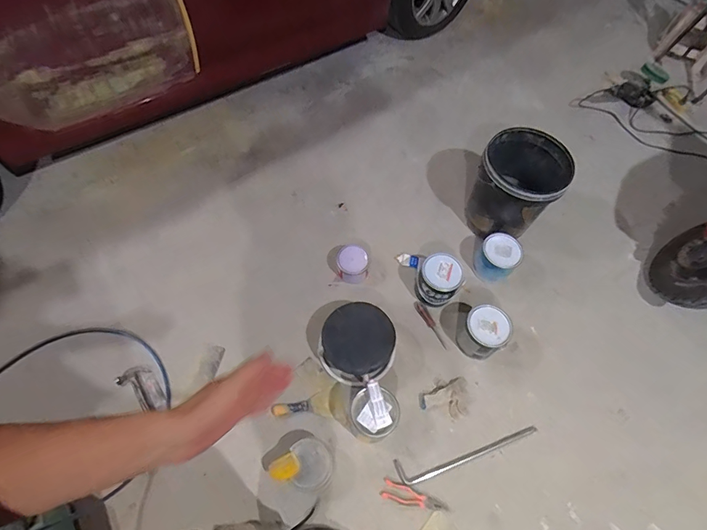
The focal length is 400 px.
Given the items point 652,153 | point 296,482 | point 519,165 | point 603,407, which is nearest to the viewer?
point 296,482

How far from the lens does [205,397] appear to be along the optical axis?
1.348ft

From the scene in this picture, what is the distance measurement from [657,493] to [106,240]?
7.118 feet

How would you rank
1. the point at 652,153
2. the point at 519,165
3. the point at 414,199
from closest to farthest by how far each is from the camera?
the point at 519,165 → the point at 414,199 → the point at 652,153

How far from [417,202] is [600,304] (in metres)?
0.796

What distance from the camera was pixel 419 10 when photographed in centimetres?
211.4

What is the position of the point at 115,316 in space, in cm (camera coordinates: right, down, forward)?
(-85.1, 18.4, 142.6)

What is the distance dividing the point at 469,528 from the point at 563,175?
1.234 meters

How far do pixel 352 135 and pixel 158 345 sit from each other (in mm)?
1240

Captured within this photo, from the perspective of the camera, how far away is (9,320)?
136.8cm

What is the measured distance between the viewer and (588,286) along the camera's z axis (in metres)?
1.541

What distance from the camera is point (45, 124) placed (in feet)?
4.374

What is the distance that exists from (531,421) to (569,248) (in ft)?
2.370

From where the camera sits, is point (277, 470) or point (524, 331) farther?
point (524, 331)

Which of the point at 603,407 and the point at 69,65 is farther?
the point at 603,407

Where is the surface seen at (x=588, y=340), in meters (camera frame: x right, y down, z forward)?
(0.847, 0.272, 1.433)

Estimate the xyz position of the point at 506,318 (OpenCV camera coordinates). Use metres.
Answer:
(0.516, 0.182, 1.344)

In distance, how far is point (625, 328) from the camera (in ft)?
4.758

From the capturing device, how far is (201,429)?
0.405 meters

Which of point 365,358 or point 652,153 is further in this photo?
point 652,153

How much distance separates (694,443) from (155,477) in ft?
5.653

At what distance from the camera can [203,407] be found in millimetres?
405

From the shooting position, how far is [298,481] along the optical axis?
118.1 cm
